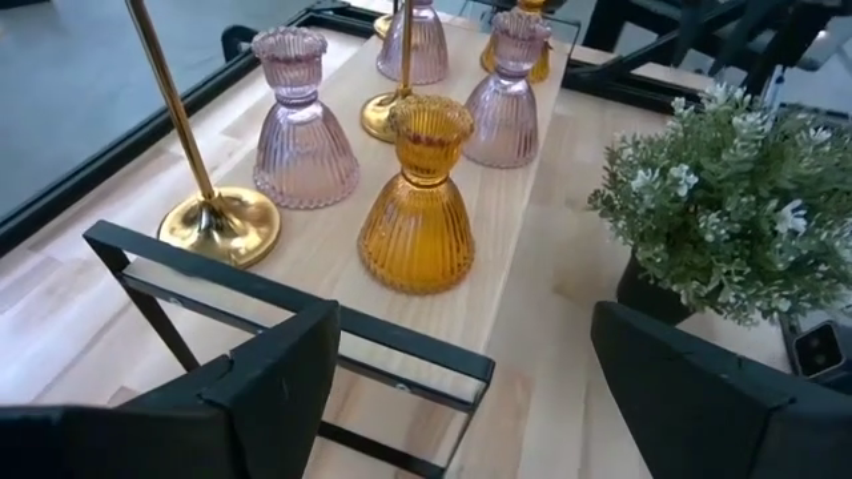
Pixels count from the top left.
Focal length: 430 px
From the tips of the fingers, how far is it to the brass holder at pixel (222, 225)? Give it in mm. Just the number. 184
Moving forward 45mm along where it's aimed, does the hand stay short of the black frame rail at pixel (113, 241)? Yes
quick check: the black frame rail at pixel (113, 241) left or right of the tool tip left
